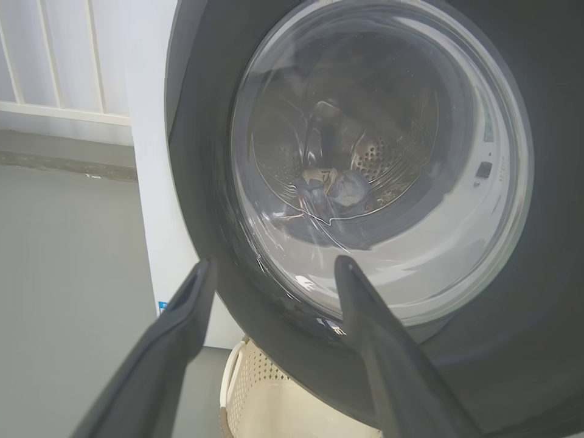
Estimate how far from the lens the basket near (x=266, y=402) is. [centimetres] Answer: About 55.5 centimetres.
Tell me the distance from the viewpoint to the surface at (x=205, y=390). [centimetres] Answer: About 55.9 centimetres.
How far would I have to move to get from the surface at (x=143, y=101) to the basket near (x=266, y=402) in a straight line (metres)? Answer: About 0.545 metres.
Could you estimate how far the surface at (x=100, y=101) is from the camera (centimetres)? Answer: About 108.2 centimetres.
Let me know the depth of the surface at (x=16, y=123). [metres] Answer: About 1.181 metres.
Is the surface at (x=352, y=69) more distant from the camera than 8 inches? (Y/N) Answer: Y.
